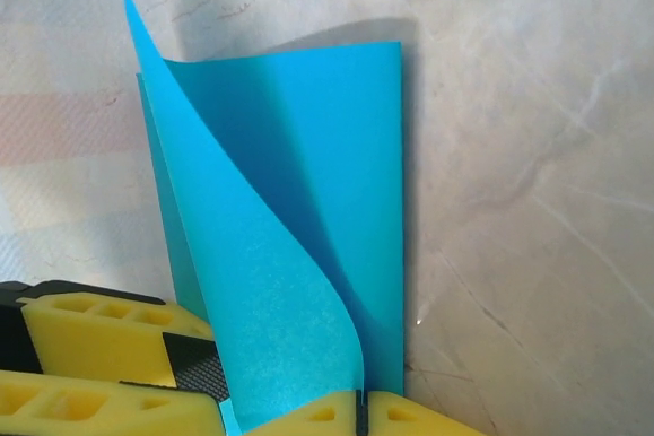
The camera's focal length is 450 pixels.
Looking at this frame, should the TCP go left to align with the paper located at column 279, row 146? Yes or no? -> yes
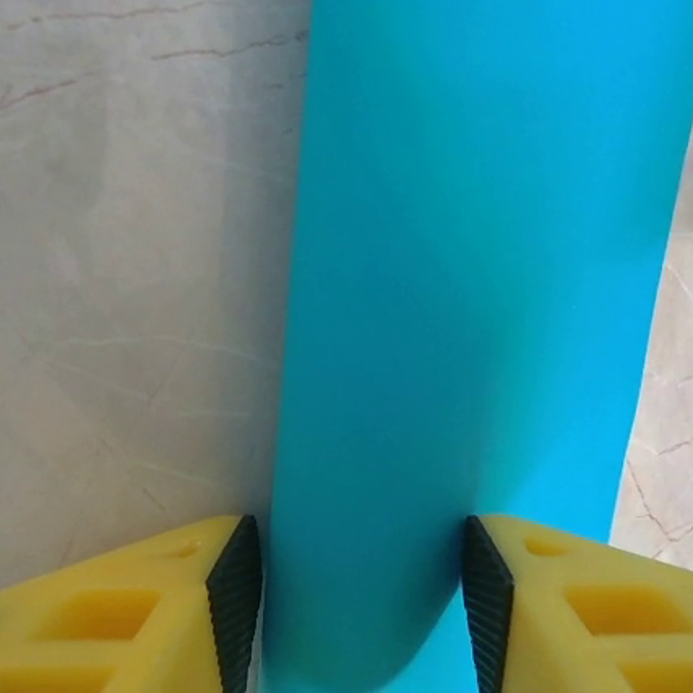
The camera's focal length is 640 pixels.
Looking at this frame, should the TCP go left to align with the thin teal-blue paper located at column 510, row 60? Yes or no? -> no
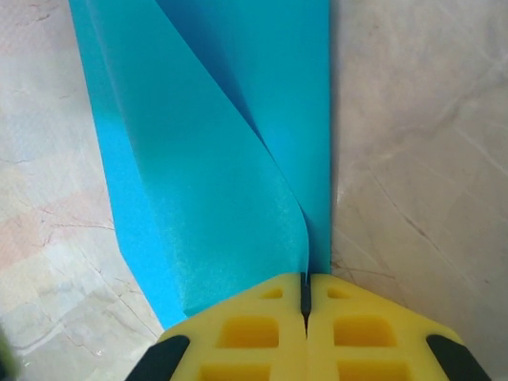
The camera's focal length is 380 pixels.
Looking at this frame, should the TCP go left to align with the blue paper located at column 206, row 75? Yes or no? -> yes
